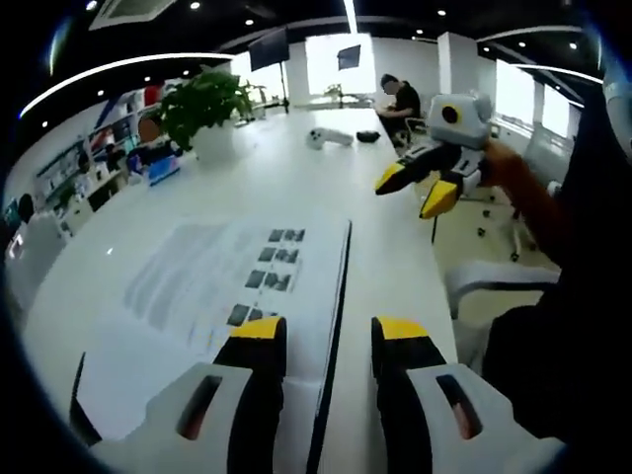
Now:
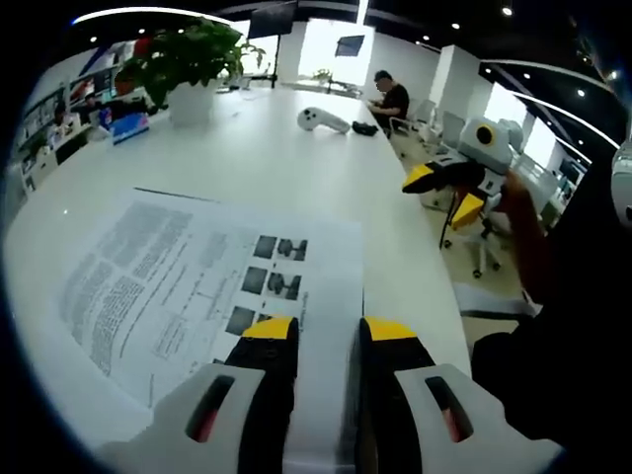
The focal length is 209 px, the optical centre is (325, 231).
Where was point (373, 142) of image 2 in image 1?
[376, 148]
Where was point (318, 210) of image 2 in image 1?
[323, 210]
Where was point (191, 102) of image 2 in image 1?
[212, 141]
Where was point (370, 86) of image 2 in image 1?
[380, 92]
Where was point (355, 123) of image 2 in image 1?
[358, 134]
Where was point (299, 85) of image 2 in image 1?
[312, 105]
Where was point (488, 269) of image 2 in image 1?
[524, 250]
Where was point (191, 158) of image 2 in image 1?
[222, 188]
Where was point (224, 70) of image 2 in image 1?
[235, 110]
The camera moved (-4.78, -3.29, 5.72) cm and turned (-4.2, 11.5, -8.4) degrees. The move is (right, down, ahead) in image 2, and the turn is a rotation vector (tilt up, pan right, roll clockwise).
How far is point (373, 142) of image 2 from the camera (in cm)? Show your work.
Match in image 1: (376, 148)
Lens distortion: too large to triangulate
Depth by eye ≈ 47.6 cm
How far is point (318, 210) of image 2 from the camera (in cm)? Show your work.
Match in image 1: (323, 210)
Lens distortion: small
With the camera's turn undone = (323, 210) rotated by (4.2, -11.5, 8.4) degrees = (285, 191)
Parallax in x = 285 − 318 = -33 px
Pixels from centre = 285 − 325 = -40 px
Depth = (focal length × move right − pixels from centre × move ahead) ÷ parallax = (209 × (-4.78) − (-40) × 5.72) ÷ (-33) = (-999.02 − (-228.8)) ÷ (-33) = -770.22 ÷ (-33) = 23.3 cm
